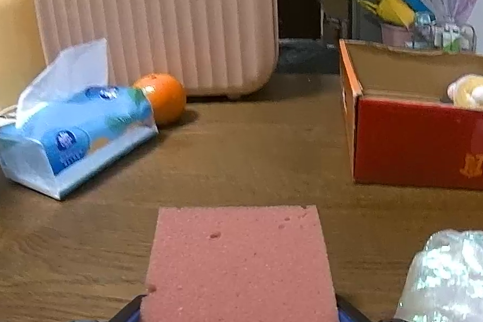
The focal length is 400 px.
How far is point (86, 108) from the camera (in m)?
0.34
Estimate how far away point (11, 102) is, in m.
0.53
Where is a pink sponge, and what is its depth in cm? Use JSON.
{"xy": [241, 304], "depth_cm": 13.2}
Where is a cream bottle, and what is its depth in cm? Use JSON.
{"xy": [5, 14], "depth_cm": 44.9}
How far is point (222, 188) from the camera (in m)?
0.32
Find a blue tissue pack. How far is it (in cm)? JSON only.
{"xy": [77, 137], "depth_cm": 31.2}
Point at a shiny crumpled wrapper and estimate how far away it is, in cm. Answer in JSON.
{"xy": [463, 282], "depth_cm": 14.1}
